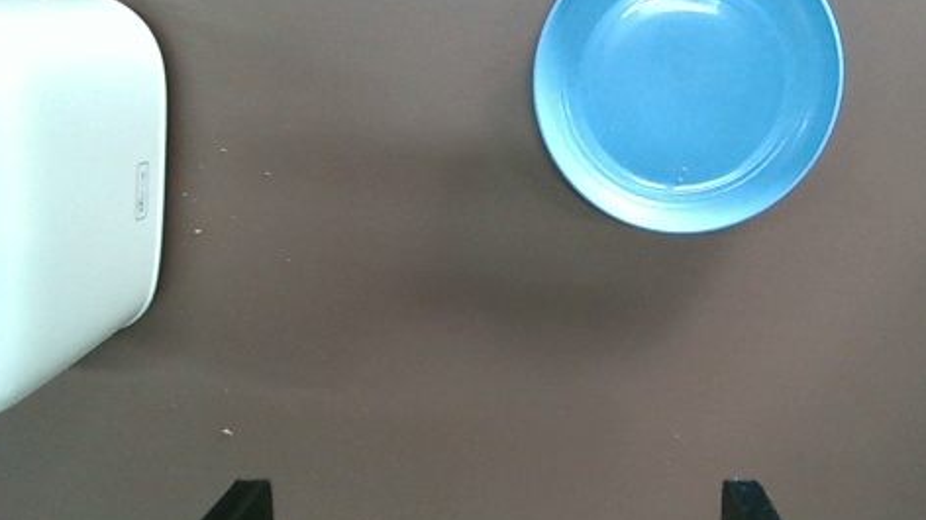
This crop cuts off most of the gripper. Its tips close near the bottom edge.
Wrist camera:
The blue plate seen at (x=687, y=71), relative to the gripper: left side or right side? right
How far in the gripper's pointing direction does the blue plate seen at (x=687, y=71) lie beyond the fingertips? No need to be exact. 14 in
